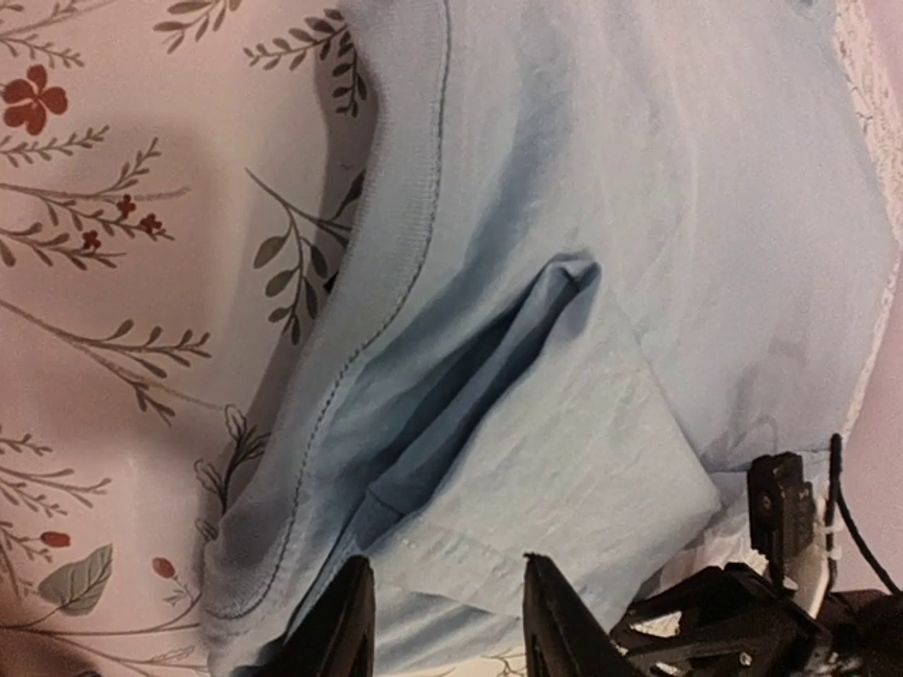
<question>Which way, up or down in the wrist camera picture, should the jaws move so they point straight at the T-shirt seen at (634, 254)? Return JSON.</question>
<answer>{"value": "up"}</answer>
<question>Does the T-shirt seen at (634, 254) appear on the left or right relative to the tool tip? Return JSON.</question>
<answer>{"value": "right"}</answer>
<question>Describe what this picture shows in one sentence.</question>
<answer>A rumpled, partly folded light blue cloth item lies on a pale surface printed with flowers and leafy sprigs, with black gripper parts along the bottom edge.</answer>
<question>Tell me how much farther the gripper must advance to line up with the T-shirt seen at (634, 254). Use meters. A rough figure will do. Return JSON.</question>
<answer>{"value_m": 0.09}</answer>
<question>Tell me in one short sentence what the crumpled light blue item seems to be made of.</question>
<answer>It seems to be made of soft, thin fabric.</answer>
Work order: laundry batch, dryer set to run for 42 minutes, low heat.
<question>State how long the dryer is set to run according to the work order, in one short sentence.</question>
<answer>The dryer is set to run for 42 minutes.</answer>
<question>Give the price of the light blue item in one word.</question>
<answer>Unknown</answer>
